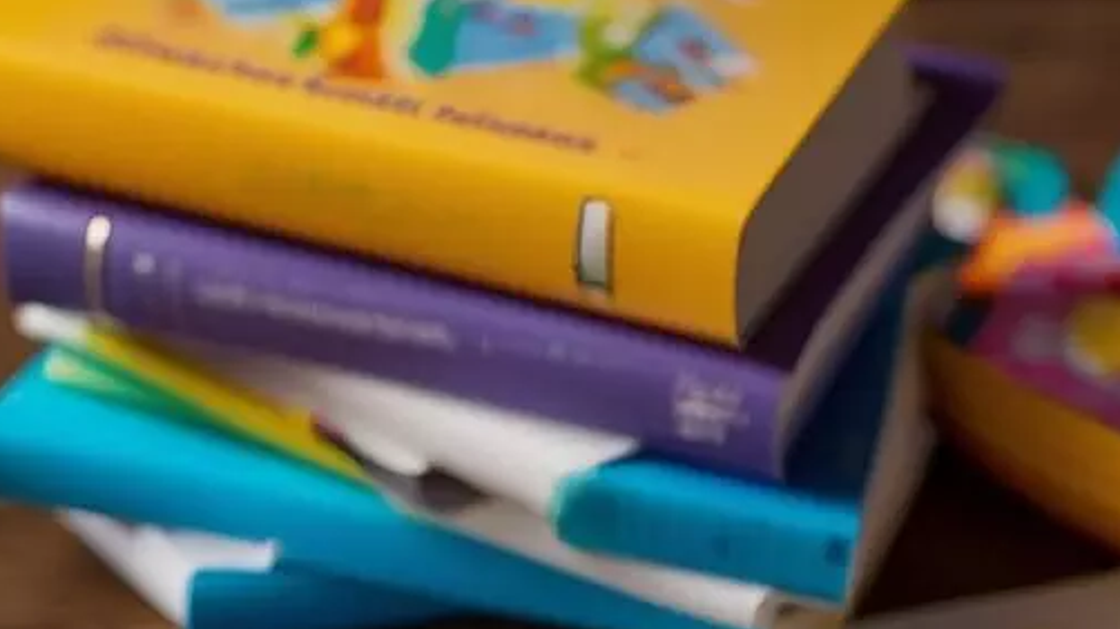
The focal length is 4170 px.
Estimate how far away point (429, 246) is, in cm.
70.8
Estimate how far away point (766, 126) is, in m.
0.70
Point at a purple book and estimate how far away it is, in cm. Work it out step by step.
Pixel: (500, 328)
Edges: (5, 286), (873, 304)
Apparent size = √((873 − 5)² + (304 − 286)²) = 868 px
Actual size ≈ 15.0 cm
Depth = focal length × actual size / apparent size = 4170 × 15.0 / 868 = 72.1 cm
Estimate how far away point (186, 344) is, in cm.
74.6
